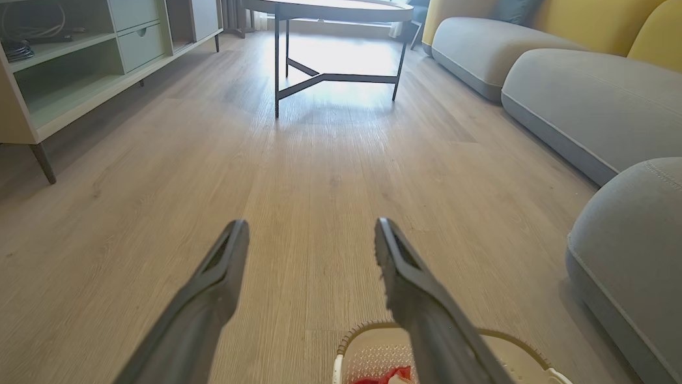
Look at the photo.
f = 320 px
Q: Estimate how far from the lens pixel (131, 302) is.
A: approx. 0.63 metres
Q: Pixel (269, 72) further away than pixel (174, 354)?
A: yes
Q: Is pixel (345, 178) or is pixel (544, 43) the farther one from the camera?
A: pixel (544, 43)
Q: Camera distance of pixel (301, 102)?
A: approx. 1.64 metres
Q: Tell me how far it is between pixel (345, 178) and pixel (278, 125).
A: approx. 0.49 metres
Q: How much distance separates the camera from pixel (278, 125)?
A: approx. 1.38 metres
